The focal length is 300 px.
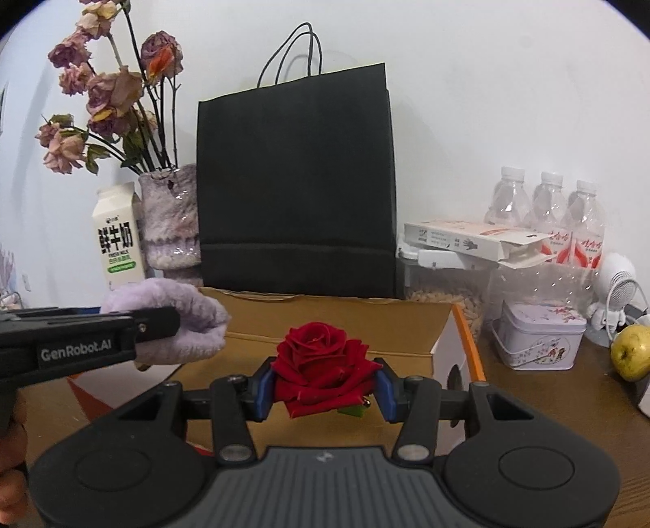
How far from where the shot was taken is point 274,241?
348 mm

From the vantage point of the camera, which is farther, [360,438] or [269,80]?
[269,80]

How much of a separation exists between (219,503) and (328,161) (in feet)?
1.017

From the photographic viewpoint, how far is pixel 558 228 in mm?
310

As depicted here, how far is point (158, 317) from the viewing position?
15.4 cm

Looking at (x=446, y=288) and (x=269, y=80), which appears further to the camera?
(x=269, y=80)

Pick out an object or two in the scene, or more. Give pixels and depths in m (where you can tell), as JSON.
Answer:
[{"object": "towel", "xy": [202, 340], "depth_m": 0.201}, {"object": "box", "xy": [366, 321], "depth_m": 0.336}, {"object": "yellow-green fruit", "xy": [632, 351]}, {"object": "small tin", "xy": [540, 341], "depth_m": 0.270}, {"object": "flat carton", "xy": [467, 240], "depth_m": 0.270}]

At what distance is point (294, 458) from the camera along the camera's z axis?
0.178 ft

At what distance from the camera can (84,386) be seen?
179 mm

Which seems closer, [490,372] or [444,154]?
[490,372]

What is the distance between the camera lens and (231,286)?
384 mm

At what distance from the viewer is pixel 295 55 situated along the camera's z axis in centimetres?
35.1

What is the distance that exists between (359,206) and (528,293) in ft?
0.822

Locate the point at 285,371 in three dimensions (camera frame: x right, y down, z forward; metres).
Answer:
(-0.017, 0.032, 0.120)

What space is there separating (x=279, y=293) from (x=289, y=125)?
19.8 cm

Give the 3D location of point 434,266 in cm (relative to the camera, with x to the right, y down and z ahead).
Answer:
(11.1, -2.7, 29.6)

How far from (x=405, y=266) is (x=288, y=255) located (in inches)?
5.25

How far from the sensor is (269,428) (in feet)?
0.803
